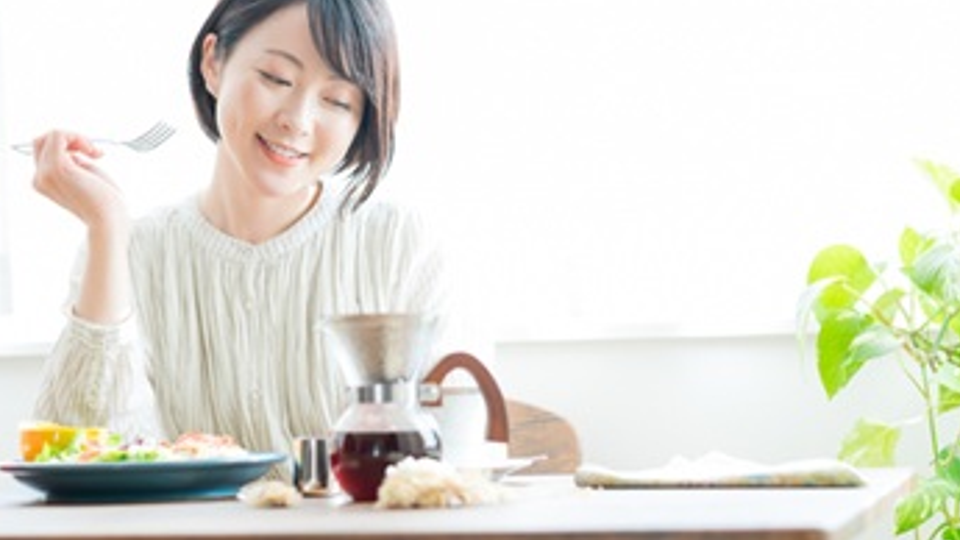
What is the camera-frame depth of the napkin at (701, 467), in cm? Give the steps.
Edge pixels: (576, 471), (857, 469)
Physical size across the line of sight ≈ 24.3 cm
Size in pixels = √((857 − 576)² + (471 − 469)²) = 281 px
Focal length ≈ 1850 px
Depth = focal length × physical size / size in pixels = 1850 × 24.3 / 281 = 160.0 cm
